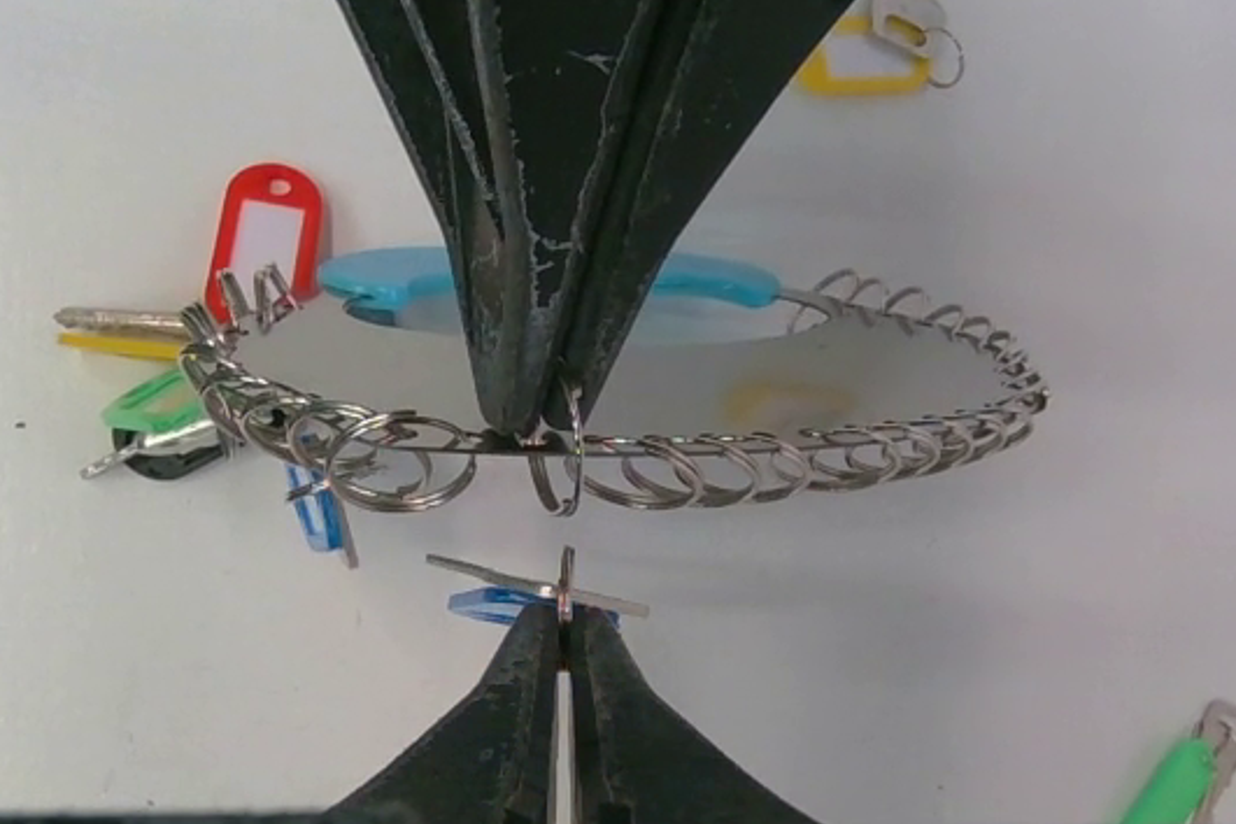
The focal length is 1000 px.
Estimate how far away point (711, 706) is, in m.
0.273
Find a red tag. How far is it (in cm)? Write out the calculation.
Location: (273, 208)
Opposite edges: (216, 239), (318, 246)
Apparent size = sqrt((318 - 216)^2 + (246 - 239)^2) = 102 px
True size: about 2.4 cm
Distance from the camera = focal length * true size / apparent size = 1000 * 2.4 / 102 = 23.5 cm
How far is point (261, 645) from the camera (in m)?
0.238
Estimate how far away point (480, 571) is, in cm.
25.2
